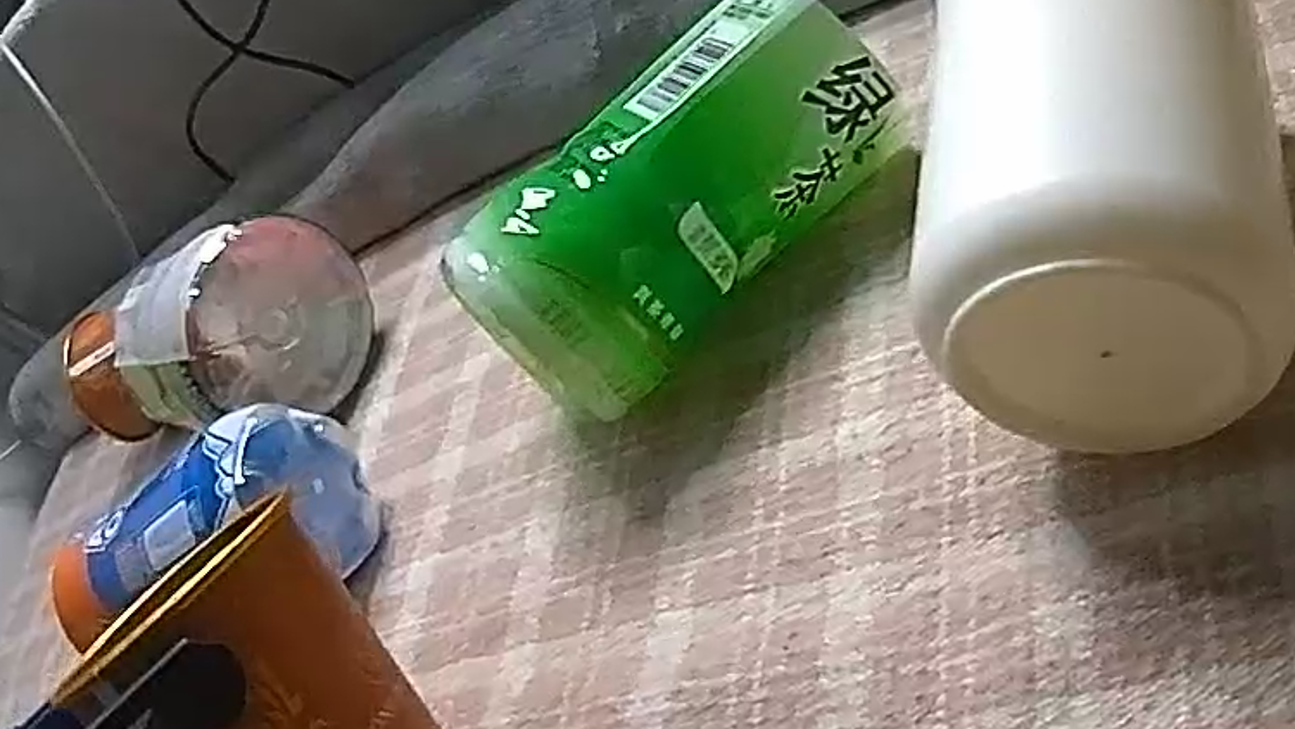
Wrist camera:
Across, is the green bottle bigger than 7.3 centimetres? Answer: no
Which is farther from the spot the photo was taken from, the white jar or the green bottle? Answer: The green bottle is farther.
